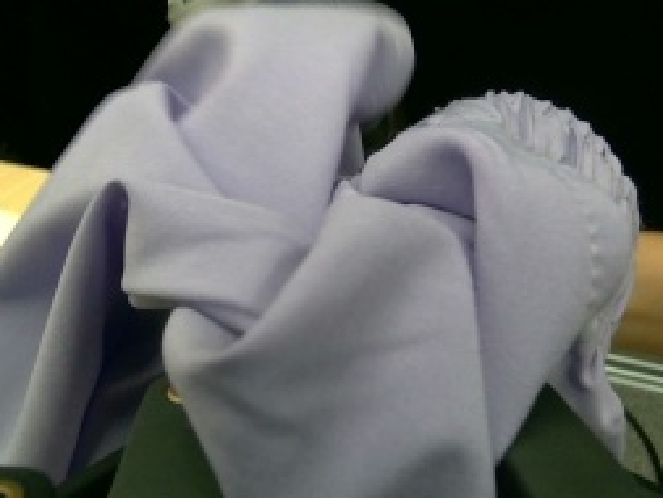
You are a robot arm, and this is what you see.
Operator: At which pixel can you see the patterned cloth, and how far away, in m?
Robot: not visible
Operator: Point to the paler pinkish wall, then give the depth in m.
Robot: paler pinkish wall not found
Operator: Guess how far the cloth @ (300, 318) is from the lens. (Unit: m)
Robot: 0.064
